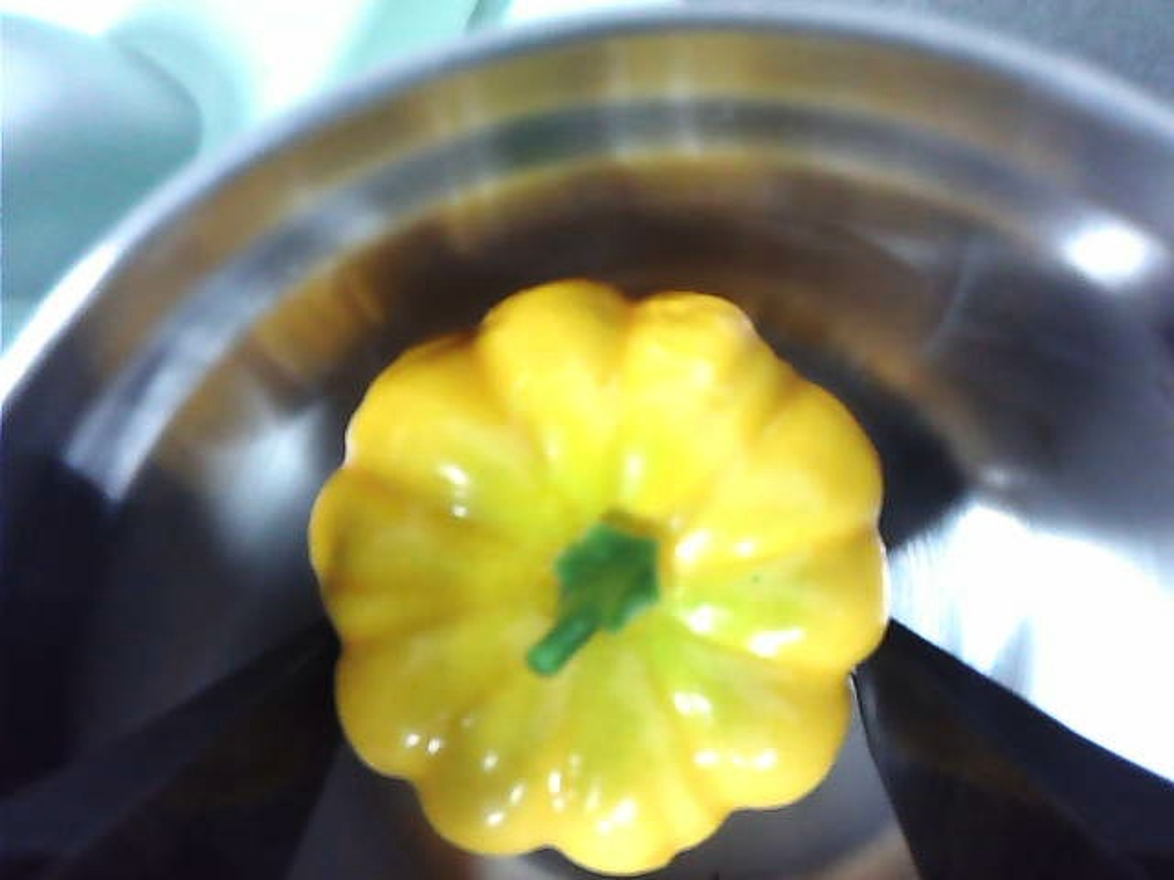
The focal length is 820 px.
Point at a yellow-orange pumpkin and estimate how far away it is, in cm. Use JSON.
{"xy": [606, 567], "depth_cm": 10.1}
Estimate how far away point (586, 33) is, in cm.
9.3
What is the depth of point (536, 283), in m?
0.12
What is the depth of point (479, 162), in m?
0.10
